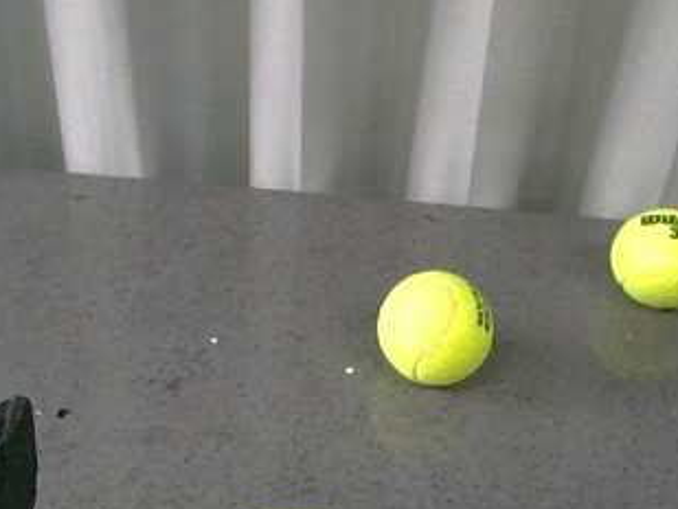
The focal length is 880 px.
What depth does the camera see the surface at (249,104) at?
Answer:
693 millimeters
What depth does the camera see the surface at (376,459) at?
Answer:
469 millimeters
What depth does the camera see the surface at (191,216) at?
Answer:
683 millimeters
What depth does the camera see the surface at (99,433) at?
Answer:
468 millimeters
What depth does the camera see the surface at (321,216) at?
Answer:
698 millimeters
